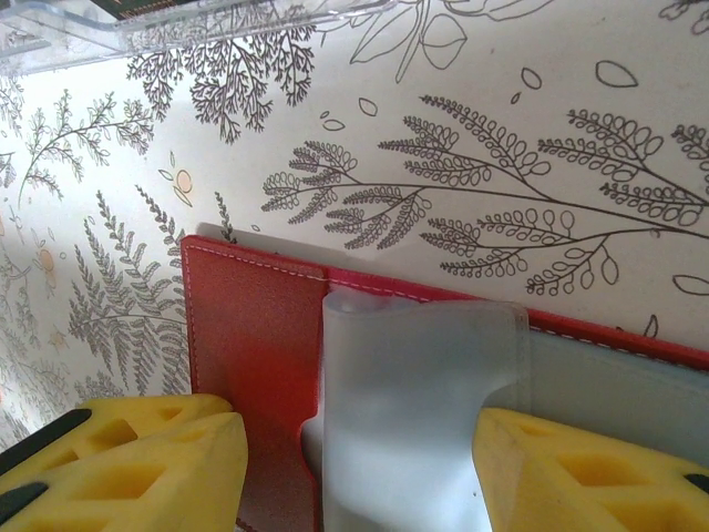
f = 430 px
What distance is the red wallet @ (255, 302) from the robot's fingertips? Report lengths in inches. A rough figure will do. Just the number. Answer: 2
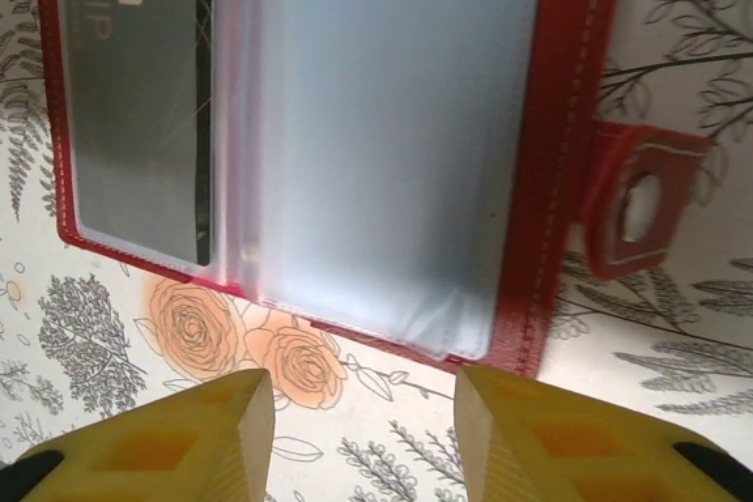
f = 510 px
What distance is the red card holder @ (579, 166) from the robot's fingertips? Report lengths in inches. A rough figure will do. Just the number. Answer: 2
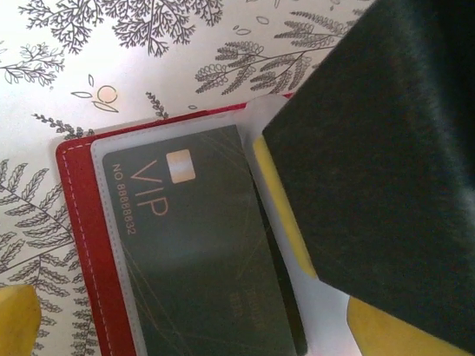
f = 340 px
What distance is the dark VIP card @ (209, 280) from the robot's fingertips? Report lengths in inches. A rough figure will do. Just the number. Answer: 1
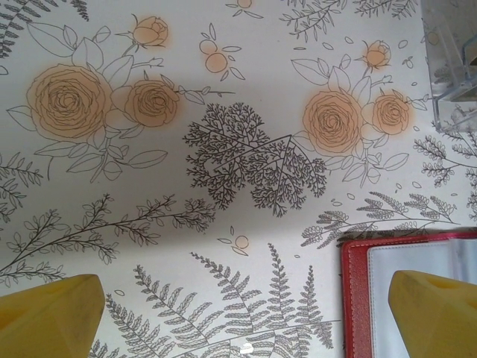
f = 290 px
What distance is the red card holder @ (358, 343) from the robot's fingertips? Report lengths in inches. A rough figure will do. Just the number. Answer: 4
